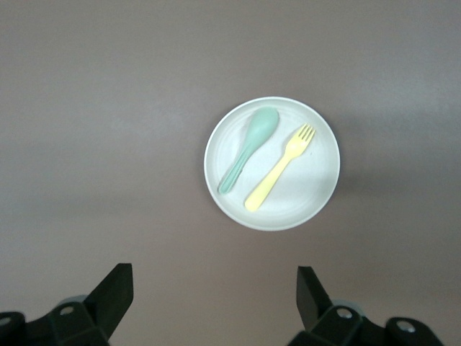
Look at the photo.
How far is the yellow fork at x=300, y=140 beyond where the jaws currently end, along the gripper axis? Measure in centimeters. Roughly is fine. Leave out the unit.
26
For alignment with the green spoon at x=264, y=119, how much vertical motion in the tool frame does the gripper need? Measure in centimeters. Roughly is fine. Leave out the unit. Count down as positive.
-12
How far off is the pale round plate at x=303, y=190 from the fingertips in each gripper direction? Measure in centimeters. Roughly is fine. Leave out the unit. Positive means left and down and forward.
-12, -2, 28
Distance from the jaw tips to the green spoon at x=264, y=119 along the approach axis? Measure in centimeters. Roughly is fine. Leave out the unit.
26
Figure out whether the yellow fork at x=300, y=140 lies left or right of the hand.
right
Should the arm shift up or down, in the image from its camera, to be aimed at the yellow fork at x=300, y=140?
up
